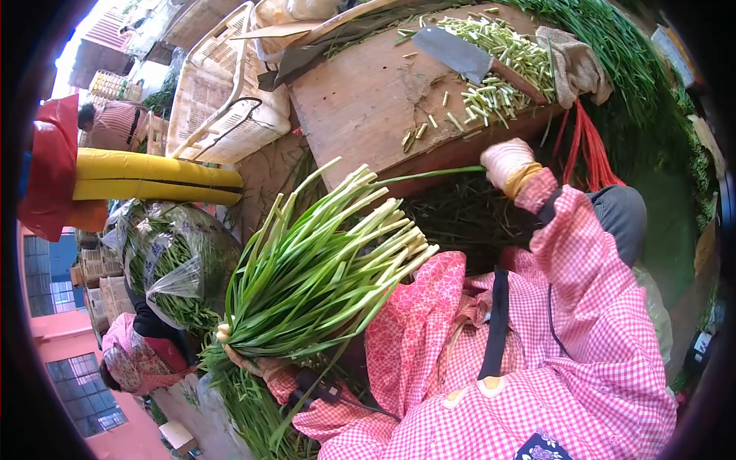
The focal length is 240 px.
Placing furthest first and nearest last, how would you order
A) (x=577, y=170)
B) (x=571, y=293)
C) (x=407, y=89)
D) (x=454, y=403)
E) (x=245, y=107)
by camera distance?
(x=245, y=107), (x=577, y=170), (x=407, y=89), (x=571, y=293), (x=454, y=403)

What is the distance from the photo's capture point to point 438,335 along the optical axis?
0.307m

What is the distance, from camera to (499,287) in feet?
1.138

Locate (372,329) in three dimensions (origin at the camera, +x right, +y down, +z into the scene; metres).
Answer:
(-0.005, 0.147, 0.328)

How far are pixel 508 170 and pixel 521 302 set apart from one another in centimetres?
20.4

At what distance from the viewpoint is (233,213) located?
3.072 feet

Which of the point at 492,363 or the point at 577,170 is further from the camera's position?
the point at 577,170

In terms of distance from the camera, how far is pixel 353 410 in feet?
0.952

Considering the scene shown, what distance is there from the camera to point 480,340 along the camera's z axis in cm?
29.2

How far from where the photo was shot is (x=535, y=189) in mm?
241

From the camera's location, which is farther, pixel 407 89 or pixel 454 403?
pixel 407 89

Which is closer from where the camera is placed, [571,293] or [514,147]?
[571,293]

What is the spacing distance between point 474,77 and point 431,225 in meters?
0.396

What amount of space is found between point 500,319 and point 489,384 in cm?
12.2

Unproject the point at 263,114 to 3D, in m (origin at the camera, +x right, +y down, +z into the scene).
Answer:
(-0.374, -0.386, 0.651)

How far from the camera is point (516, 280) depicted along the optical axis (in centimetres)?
36.1

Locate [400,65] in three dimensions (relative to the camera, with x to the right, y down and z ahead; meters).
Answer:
(0.053, -0.350, 0.410)

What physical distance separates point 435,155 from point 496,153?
0.148m

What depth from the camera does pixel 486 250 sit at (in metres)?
0.594

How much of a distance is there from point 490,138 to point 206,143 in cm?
86.3

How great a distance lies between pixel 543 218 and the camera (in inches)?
9.49

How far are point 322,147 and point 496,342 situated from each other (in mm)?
473

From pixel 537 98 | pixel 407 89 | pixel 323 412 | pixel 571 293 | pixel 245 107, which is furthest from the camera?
pixel 245 107
